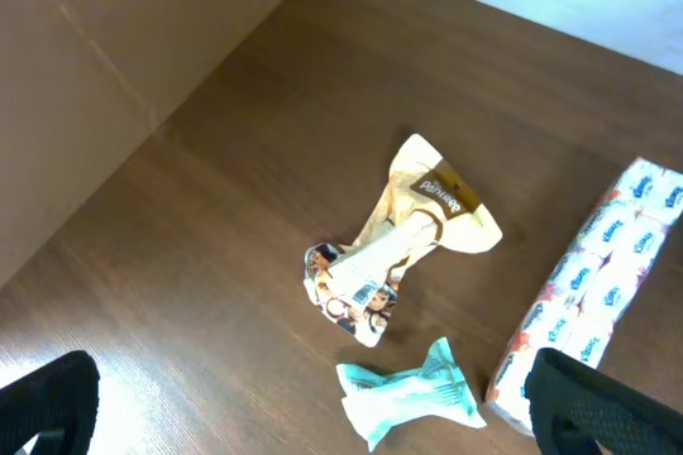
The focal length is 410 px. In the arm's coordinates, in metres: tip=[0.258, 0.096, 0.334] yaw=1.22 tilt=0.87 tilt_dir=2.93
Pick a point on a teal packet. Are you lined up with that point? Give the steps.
Teal packet: at (426, 391)
Where the gripper would land if lowered vertically: (378, 397)
Error right in the image ≈ 0.043 m
Error up in the image ≈ 0.005 m
Image right, in the arm's axes = (cos(yaw), sin(yaw)) = (cos(1.22), sin(1.22)) = (0.344, 0.939)
Image up, in the arm's axes = (-sin(yaw), cos(yaw)) = (-0.939, 0.344)
Move = error right · image right + error up · image up = 0.043 · (0.344, 0.939) + 0.005 · (-0.939, 0.344) = (0.010, 0.042) m
Target = tip + move = (0.258, 0.096) + (0.010, 0.042) = (0.268, 0.138) m
Length of the move = √(0.010² + 0.042²) = 0.043 m
Lined up (within 0.02 m)? 0.043 ≥ 0.02, so no
